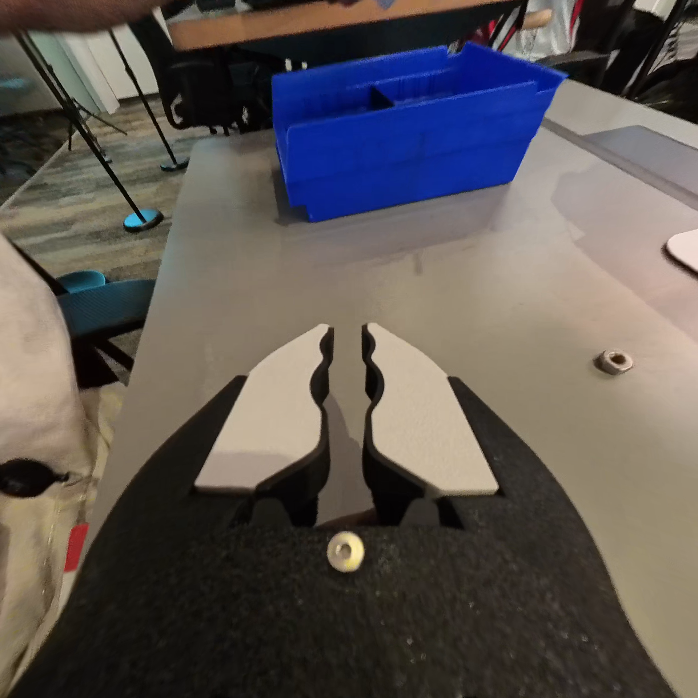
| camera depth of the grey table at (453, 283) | 28 centimeters |
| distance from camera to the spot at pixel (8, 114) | 301 centimeters |
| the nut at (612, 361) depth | 21 centimeters |
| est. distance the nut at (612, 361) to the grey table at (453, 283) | 13 centimeters |
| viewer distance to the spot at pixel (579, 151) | 41 centimeters |
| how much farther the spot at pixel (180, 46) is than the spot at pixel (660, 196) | 15 centimeters |
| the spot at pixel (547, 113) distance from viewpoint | 50 centimeters |
